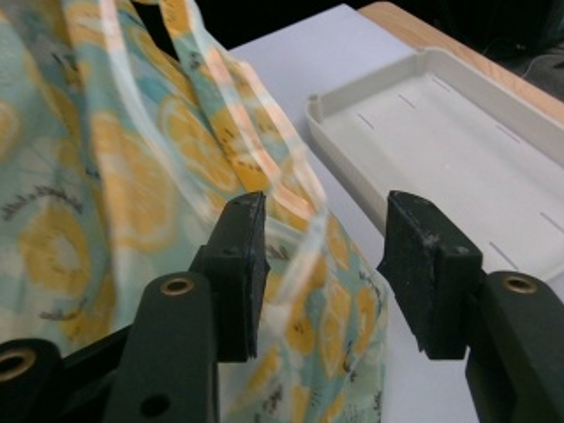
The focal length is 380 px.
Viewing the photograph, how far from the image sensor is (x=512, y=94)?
0.411 metres

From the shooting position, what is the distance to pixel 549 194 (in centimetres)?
36.8

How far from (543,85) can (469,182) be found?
51.36 inches

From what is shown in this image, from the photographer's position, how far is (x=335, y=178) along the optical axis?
43.8 centimetres

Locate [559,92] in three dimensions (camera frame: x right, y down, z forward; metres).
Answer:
(1.005, -0.431, 1.320)

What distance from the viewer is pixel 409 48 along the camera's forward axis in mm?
562

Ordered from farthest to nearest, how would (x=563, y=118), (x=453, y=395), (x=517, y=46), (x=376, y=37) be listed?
(x=517, y=46) → (x=376, y=37) → (x=563, y=118) → (x=453, y=395)

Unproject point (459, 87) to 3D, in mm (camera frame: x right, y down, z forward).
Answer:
(227, -159, 477)

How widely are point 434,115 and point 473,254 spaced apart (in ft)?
1.440

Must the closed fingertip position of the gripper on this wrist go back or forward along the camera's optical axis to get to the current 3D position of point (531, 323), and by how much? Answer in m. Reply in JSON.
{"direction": "back", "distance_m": 0.052}

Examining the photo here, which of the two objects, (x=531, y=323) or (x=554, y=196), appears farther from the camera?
(x=554, y=196)

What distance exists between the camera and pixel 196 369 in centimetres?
5.4

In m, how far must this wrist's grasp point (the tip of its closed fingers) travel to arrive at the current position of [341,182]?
0.329

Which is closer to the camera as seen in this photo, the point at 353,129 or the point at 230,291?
the point at 230,291

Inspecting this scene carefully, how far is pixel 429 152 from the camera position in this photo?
432mm

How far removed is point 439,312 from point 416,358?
0.855 feet

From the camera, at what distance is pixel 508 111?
0.422 m

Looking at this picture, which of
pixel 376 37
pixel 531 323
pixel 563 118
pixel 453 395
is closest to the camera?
pixel 531 323

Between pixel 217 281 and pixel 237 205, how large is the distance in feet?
0.094

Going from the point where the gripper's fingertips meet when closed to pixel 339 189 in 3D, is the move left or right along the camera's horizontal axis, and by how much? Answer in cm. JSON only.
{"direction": "right", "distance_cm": 5.0}

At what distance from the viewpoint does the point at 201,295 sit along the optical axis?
0.070 metres

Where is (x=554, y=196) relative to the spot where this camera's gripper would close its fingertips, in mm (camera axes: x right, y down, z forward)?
(257, -24, 253)

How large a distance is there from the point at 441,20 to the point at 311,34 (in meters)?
0.986

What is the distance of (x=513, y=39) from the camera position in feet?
4.564

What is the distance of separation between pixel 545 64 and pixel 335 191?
4.892 ft

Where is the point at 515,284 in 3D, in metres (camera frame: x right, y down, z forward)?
(0.045, 0.014, 0.071)

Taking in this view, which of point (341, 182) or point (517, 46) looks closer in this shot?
point (341, 182)
